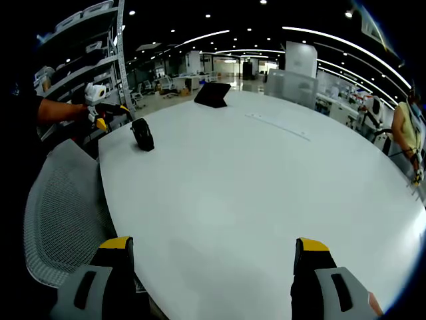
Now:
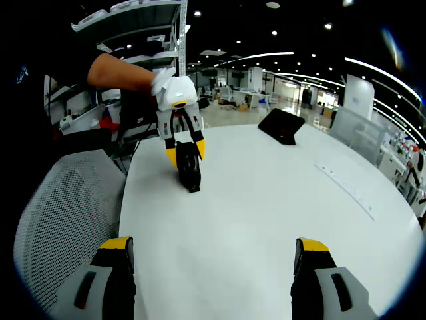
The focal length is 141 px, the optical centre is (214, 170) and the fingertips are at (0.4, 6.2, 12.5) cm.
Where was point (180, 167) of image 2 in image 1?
[137, 136]
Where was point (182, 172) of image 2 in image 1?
[139, 139]
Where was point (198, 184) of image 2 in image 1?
[152, 145]
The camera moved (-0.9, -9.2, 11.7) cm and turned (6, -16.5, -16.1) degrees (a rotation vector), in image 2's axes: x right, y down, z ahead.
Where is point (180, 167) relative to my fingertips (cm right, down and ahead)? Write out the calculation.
In image 1: (137, 136)
Lens distortion: too large to triangulate
Depth by eye ~ 29.0 cm
Right of the camera = (x - centre x) * depth / focal length = (180 - 214) * 29.0 / 141 = -7.0 cm
Down from the camera = (y - centre y) * depth / focal length = (167 - 170) * 29.0 / 141 = -0.6 cm
From the fingertips = (right, down, depth) - fingertips = (-7.0, -0.6, 29.0) - (0.4, 6.2, 12.5) = (-7.4, -6.8, 16.5) cm
Would the fingertips close on that exact spot? no
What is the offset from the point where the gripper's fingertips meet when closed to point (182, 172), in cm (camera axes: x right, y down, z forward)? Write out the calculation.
In image 1: (139, 139)
Lens distortion: too large to triangulate
Depth by eye ~ 29.2 cm
Right of the camera ~ -6.8 cm
Down from the camera ~ 0.4 cm
From the fingertips = (right, down, depth) - fingertips = (-6.8, 0.4, 29.2) - (0.4, 6.2, 12.5) = (-7.2, -5.8, 16.7) cm
Would the fingertips close on that exact spot? no
